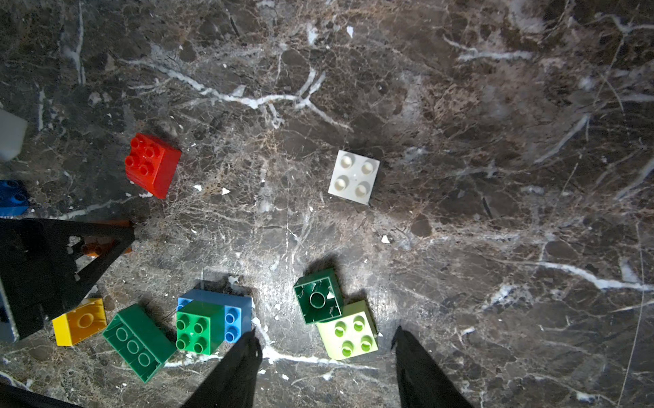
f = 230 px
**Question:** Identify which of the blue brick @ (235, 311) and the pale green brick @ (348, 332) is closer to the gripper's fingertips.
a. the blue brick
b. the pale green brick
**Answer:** b

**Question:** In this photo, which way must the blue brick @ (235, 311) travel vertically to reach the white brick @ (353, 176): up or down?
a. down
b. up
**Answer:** b

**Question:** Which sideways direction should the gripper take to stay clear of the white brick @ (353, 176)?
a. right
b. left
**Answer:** b

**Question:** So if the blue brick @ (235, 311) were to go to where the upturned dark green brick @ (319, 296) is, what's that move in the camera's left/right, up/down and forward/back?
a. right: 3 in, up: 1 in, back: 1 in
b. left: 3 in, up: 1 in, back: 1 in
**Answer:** a

